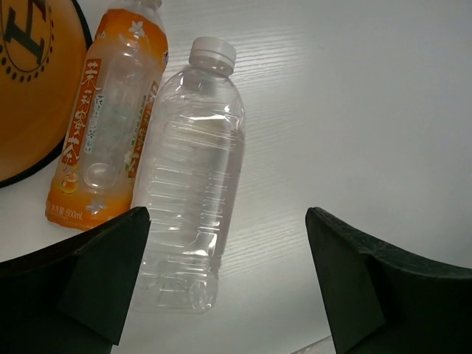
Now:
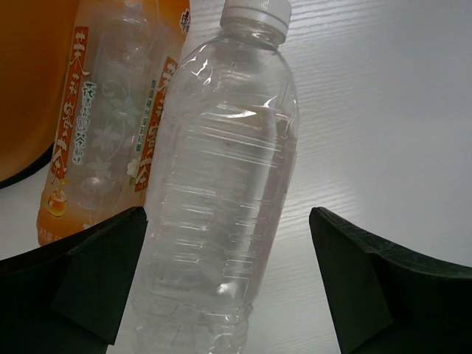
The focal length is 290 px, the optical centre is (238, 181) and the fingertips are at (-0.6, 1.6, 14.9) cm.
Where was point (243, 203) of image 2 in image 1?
[211, 176]
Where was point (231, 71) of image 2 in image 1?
[198, 89]
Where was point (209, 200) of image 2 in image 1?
[186, 176]
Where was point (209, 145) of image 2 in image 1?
[185, 138]
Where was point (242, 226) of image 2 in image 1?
[211, 193]
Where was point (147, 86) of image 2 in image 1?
[140, 99]
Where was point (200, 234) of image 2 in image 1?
[179, 202]
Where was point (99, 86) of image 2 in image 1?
[107, 97]
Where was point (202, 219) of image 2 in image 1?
[181, 191]
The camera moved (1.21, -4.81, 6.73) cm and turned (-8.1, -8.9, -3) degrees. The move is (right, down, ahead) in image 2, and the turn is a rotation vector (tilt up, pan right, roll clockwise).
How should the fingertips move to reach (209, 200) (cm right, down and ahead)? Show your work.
Same point in image 1: (186, 176)
Lens distortion: small
With the camera's turn undone = (186, 176) rotated by (8.1, 8.9, 3) degrees = (233, 133)
Shift in y = 133 - 200 = -67 px
Pixels from centre = 133 - 181 = -48 px
Depth = (focal length * move down - pixels from centre * move ahead) / shift = (290 * (-4.81) - (-48) * 6.73) / (-67) = (-1394.9 - (-323.04)) / (-67) = -1071.86 / (-67) = 16.0 cm
Right of the camera = (x - centre x) * depth / focal length = (209 - 238) * 16.0 / 290 = -1.6 cm
Down from the camera = (y - centre y) * depth / focal length = (200 - 181) * 16.0 / 290 = 1.0 cm
Offset = (right, down, depth) - fingertips = (-1.6, 1.0, 16.0) - (-0.6, 1.6, 14.9) = (-1.0, -0.6, 1.1) cm
Is that point where the fingertips would close? maybe
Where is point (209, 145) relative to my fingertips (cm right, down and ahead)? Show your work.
Same point in image 1: (185, 138)
Lens distortion: small
With the camera's turn undone = (185, 138) rotated by (8.1, 8.9, 3) degrees = (233, 94)
Shift in y = 94 - 145 = -51 px
Pixels from centre = 94 - 181 = -87 px
Depth = (focal length * move down - pixels from centre * move ahead) / shift = (290 * (-4.81) - (-87) * 6.73) / (-51) = (-1394.9 - (-585.51)) / (-51) = -809.39 / (-51) = 15.9 cm
Right of the camera = (x - centre x) * depth / focal length = (209 - 238) * 15.9 / 290 = -1.6 cm
Down from the camera = (y - centre y) * depth / focal length = (145 - 181) * 15.9 / 290 = -2.0 cm
Offset = (right, down, depth) - fingertips = (-1.6, -2.0, 15.9) - (-0.6, 1.6, 14.9) = (-1.0, -3.6, 1.0) cm
Is that point where the fingertips would close? no
